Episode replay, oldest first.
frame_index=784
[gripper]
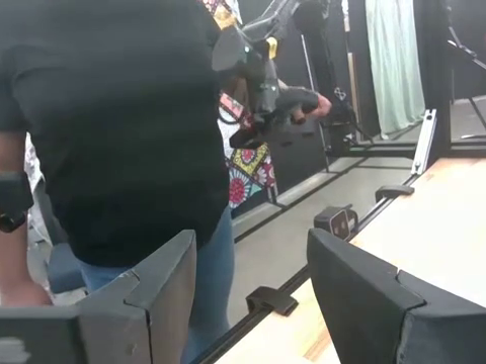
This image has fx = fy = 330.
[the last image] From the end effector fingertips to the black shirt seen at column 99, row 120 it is 41.4 centimeters.
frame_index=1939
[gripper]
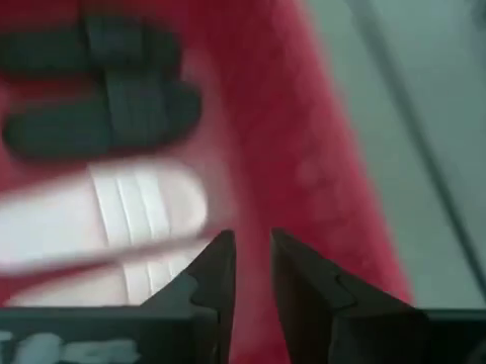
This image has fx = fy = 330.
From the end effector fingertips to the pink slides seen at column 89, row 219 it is 30.2 centimeters.
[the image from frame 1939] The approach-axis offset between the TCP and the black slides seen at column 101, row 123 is 29.0 centimeters.
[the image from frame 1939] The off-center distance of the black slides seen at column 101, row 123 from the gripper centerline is 15.3 centimeters to the left.
